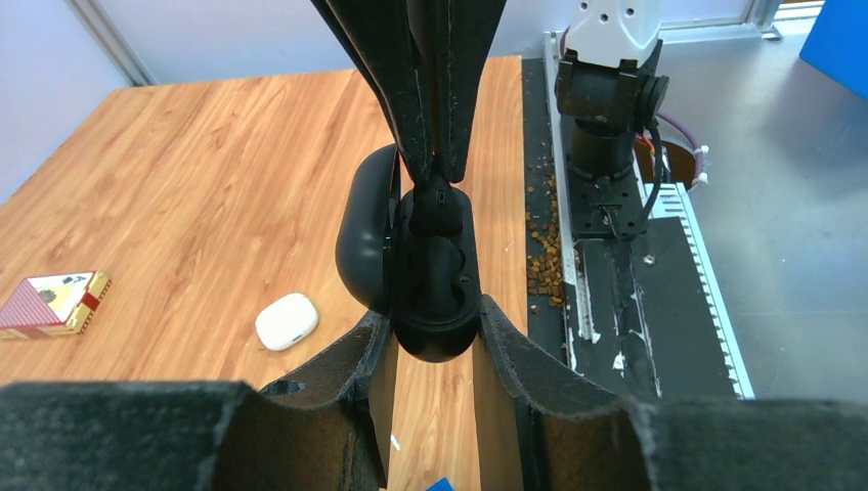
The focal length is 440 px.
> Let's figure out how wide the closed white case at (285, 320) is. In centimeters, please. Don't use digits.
Five centimetres.
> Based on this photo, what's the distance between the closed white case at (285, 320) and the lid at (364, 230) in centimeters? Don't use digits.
Thirty-two centimetres.
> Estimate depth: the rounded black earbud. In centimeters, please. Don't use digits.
Thirteen centimetres.
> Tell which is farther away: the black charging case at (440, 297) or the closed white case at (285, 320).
The closed white case.
